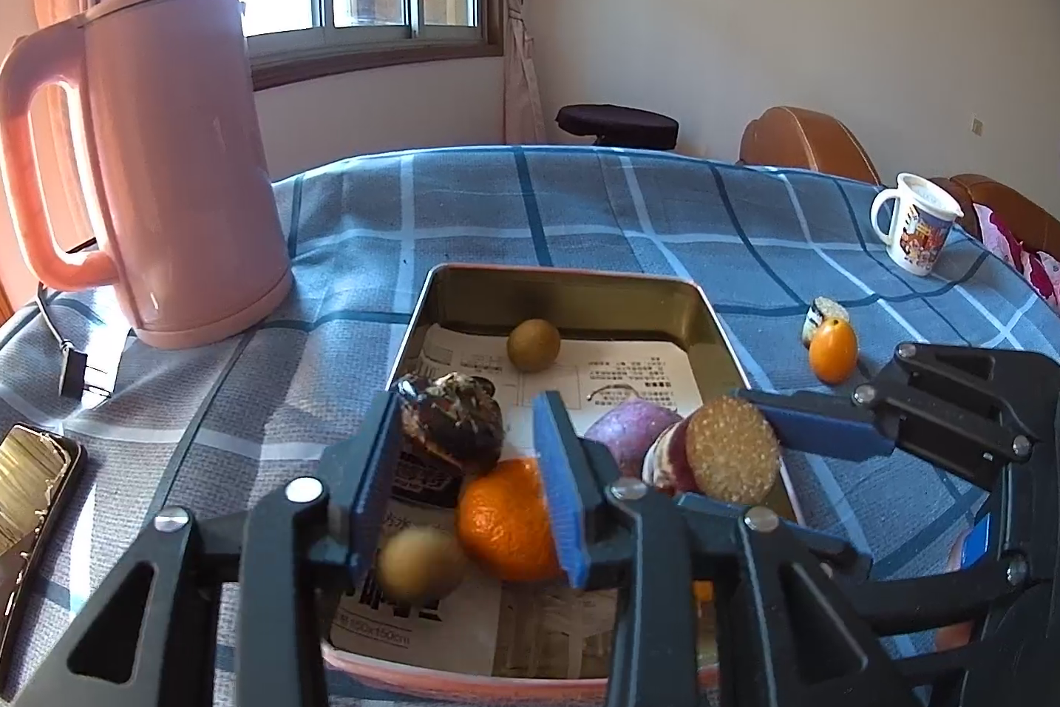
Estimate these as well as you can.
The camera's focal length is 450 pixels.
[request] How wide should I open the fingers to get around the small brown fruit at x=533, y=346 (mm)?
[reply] About 28 mm.
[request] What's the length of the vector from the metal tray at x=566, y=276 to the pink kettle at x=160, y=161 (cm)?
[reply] About 24.0 cm.
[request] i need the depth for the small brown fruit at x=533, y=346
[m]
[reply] About 0.222 m.
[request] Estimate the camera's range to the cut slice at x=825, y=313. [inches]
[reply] About 9.0 in.
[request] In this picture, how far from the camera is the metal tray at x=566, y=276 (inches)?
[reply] About 9.2 in.
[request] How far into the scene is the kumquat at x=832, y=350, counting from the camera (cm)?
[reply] About 20.2 cm.
